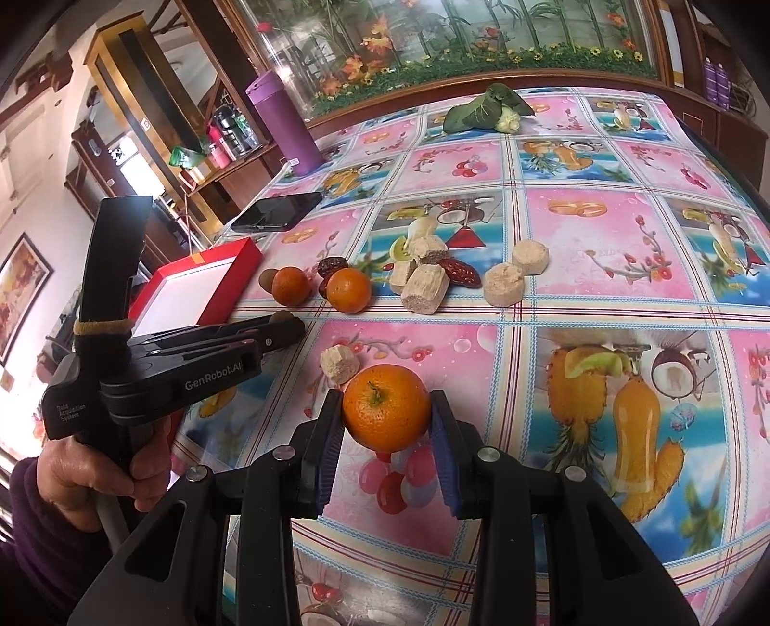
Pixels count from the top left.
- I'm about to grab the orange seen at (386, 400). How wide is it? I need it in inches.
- 1.3 in.
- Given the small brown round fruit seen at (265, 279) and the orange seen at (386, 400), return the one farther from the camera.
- The small brown round fruit.
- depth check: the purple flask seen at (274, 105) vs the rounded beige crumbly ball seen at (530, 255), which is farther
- The purple flask.
